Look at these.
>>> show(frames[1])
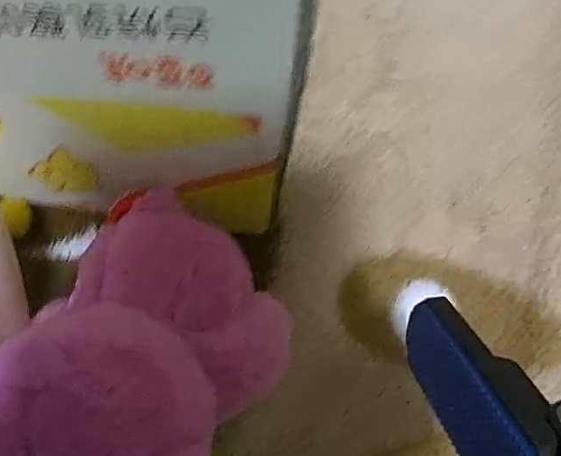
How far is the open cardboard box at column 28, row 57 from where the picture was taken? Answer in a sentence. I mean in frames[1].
The open cardboard box at column 28, row 57 lies at roughly 10.3 cm from the camera.
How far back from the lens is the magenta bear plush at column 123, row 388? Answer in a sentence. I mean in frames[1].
The magenta bear plush at column 123, row 388 is at a depth of 10.2 cm.
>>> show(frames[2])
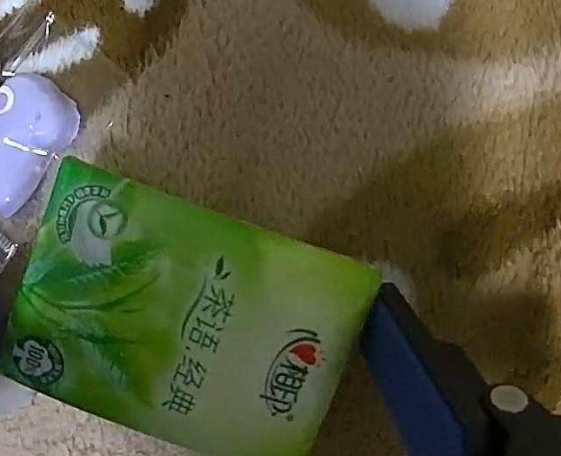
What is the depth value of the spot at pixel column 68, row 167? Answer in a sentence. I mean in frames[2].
The spot at pixel column 68, row 167 is at a depth of 10.4 cm.
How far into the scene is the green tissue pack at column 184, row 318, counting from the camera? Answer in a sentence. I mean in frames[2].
The estimated depth of the green tissue pack at column 184, row 318 from the camera is 10.6 cm.
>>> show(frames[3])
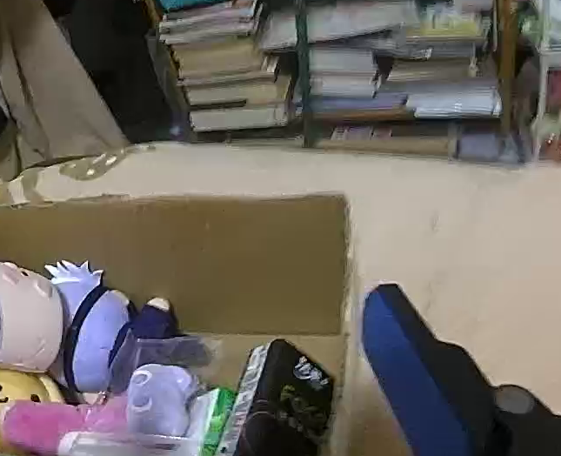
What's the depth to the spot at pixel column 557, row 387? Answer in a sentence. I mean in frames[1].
The spot at pixel column 557, row 387 appears at a camera distance of 17.6 cm.
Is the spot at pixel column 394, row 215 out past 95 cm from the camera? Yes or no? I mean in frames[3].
no
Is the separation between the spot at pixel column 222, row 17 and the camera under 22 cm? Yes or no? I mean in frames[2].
yes
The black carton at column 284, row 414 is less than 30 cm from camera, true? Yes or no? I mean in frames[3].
yes
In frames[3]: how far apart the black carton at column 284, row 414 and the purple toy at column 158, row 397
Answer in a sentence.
The Euclidean distance from the black carton at column 284, row 414 to the purple toy at column 158, row 397 measures 5.5 cm.
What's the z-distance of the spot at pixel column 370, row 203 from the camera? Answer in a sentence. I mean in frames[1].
The distance from the camera to the spot at pixel column 370, row 203 is 19.7 cm.
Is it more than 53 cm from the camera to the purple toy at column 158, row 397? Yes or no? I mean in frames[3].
no
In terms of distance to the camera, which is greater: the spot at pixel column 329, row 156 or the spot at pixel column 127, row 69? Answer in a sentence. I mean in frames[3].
Between the spot at pixel column 127, row 69 and the spot at pixel column 329, row 156, the one that lies farther from the camera is the spot at pixel column 127, row 69.
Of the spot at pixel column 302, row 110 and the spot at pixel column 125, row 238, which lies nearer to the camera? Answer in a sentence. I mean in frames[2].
For the spot at pixel column 302, row 110 versus the spot at pixel column 125, row 238, closer to the camera is the spot at pixel column 125, row 238.
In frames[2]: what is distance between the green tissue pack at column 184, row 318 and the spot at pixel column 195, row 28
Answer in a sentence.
The vector from the green tissue pack at column 184, row 318 to the spot at pixel column 195, row 28 has a length of 7.9 cm.
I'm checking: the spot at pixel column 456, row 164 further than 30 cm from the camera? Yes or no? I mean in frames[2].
no
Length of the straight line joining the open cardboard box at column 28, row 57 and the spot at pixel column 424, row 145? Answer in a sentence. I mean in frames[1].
The estimated distance from the spot at pixel column 424, row 145 to the open cardboard box at column 28, row 57 is 15.4 cm.
